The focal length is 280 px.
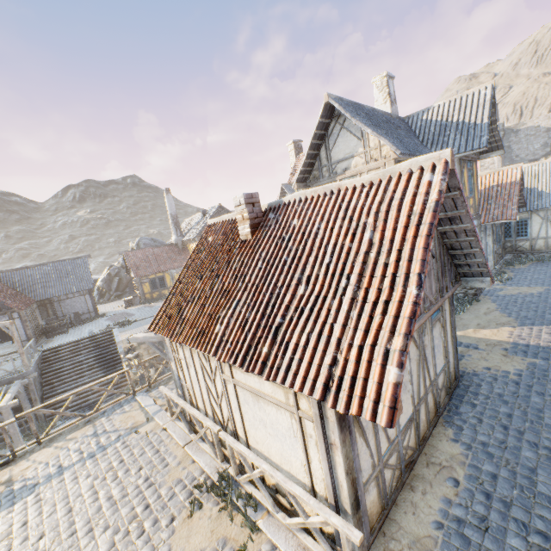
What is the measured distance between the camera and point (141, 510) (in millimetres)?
5914

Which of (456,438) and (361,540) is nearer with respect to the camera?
(361,540)

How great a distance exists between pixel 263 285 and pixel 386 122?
1137cm

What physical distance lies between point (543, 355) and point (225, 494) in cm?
996

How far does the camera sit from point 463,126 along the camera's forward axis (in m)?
12.8

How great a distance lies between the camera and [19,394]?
49.1 feet

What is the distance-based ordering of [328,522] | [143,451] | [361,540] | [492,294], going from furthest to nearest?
[492,294] → [143,451] → [328,522] → [361,540]

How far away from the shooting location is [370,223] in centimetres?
484

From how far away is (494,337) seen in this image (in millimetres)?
10047

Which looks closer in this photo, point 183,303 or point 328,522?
point 328,522

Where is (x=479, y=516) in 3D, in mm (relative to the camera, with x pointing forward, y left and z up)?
(4656, -3456, -4067)

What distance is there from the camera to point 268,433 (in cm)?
524

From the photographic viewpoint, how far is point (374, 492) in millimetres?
4688

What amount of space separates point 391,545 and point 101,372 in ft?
65.5

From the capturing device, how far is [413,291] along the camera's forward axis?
3.66 m

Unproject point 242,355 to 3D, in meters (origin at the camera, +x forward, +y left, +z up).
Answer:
(5.16, 0.62, -1.49)

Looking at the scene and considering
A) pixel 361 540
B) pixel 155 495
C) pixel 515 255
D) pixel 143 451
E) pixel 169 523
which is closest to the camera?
pixel 361 540

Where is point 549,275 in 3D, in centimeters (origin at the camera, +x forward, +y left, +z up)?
(1538, -1530, 2)

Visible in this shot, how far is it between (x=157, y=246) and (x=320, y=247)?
99.8ft

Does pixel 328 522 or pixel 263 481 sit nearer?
pixel 328 522

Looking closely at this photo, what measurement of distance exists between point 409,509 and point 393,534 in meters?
0.55

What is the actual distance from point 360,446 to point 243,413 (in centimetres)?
247

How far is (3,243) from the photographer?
254ft
